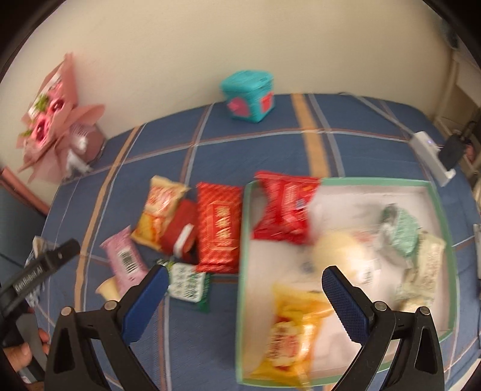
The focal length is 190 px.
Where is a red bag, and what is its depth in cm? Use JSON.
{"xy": [284, 207], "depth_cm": 18.3}
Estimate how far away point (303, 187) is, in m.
0.192
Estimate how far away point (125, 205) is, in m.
0.294
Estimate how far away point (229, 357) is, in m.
0.162
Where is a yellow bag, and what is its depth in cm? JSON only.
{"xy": [293, 327], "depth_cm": 12.7}
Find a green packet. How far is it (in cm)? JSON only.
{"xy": [401, 231], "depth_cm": 15.8}
